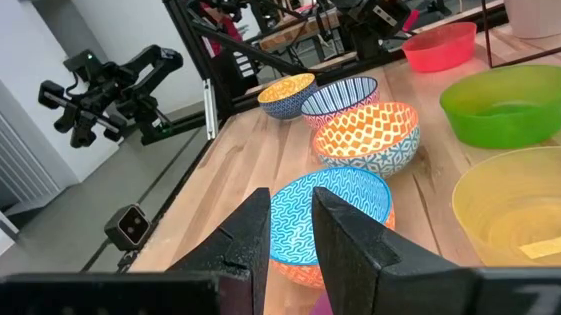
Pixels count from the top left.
<question>Compute the depth of the surface at (x=14, y=170) in camera coordinates.
A. 1978 millimeters B. 3130 millimeters</question>
<answer>B. 3130 millimeters</answer>
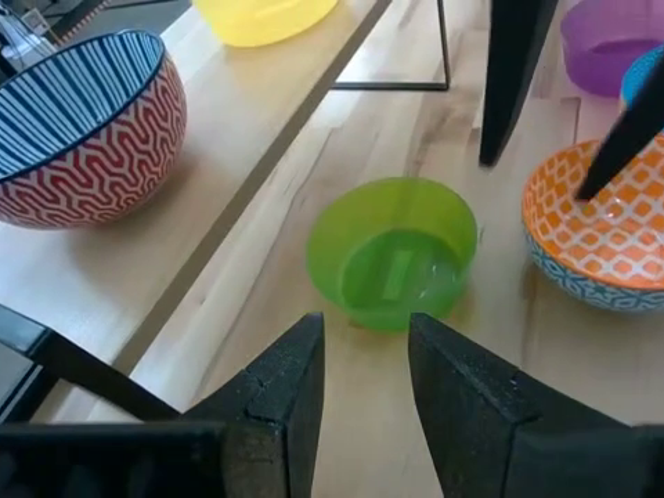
<question>Compute the depth of the surface at (x=607, y=282) in camera coordinates.
A. 109 millimeters B. 232 millimeters C. 495 millimeters D. 51 millimeters</question>
<answer>B. 232 millimeters</answer>
